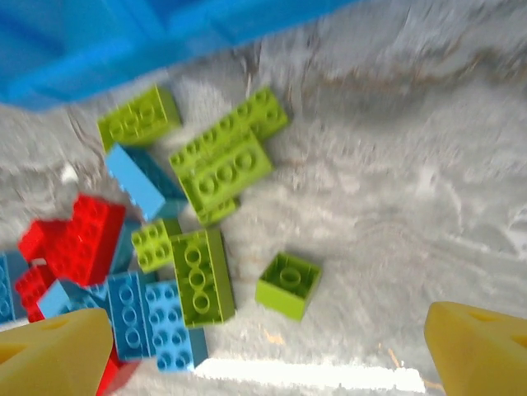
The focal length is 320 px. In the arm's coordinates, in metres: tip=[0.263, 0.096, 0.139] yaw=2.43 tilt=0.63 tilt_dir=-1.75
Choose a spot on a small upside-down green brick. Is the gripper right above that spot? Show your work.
Small upside-down green brick: at (288, 285)
Spot straight below the gripper: (335, 267)
Offset right in the picture ~ -0.025 m
Offset up in the picture ~ -0.009 m
Picture right, in the arm's axes = (cos(yaw), sin(yaw)) = (cos(2.43), sin(2.43)) = (-0.757, 0.653)
Picture up, in the arm's axes = (-sin(yaw), cos(yaw)) = (-0.653, -0.757)
Move = offset right * picture right + offset up * picture up = -0.025 * (-0.757, 0.653) + (-0.009) * (-0.653, -0.757) = (0.025, -0.010) m
New position = tip + move = (0.263, 0.096) + (0.025, -0.010) = (0.288, 0.086) m
Distance to move = sqrt(0.025**2 + (-0.010)**2) = 0.027 m
Lined up (within 0.02 m)? 0.027 >= 0.02, so no
